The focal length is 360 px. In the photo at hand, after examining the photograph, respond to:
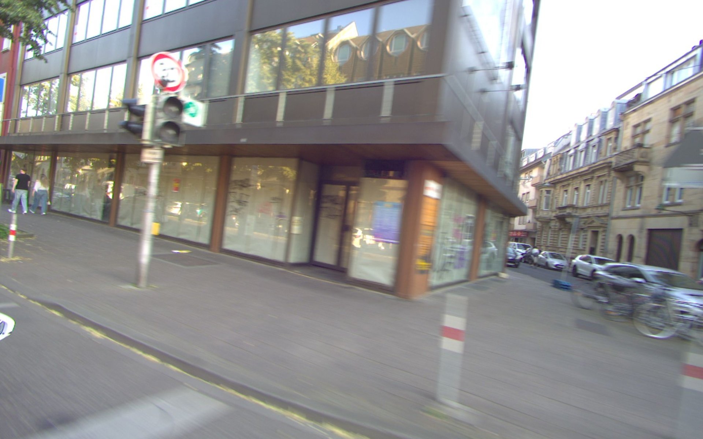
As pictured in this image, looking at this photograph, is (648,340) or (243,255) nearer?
(648,340)

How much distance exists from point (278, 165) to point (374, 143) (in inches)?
152

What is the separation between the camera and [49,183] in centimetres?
1566

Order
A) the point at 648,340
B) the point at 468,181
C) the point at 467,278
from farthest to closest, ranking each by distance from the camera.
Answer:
the point at 467,278 → the point at 468,181 → the point at 648,340

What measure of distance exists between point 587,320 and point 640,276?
14.9 feet

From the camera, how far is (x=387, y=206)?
777 cm

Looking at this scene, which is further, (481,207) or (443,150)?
(481,207)

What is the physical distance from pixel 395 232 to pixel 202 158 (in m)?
6.86

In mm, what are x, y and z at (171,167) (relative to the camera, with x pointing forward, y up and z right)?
(12002, 1987, -6037)

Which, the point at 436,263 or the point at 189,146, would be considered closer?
the point at 436,263

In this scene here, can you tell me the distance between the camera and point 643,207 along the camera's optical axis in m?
25.8

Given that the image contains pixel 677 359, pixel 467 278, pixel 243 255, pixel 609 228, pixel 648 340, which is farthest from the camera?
pixel 609 228

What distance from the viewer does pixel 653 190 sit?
25.0 meters

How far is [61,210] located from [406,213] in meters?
16.7

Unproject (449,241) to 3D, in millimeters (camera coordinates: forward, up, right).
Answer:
(9183, -287, 2439)

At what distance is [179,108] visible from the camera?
5929 millimetres

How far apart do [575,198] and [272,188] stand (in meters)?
36.9

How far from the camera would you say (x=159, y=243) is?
11.1 meters

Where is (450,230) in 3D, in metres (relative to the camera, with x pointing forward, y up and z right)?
(9.22, -0.03, 2.48)

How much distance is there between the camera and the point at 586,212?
3384 cm

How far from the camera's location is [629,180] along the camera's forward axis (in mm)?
28204

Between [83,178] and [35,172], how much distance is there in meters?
5.13

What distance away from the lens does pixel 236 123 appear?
28.1 feet
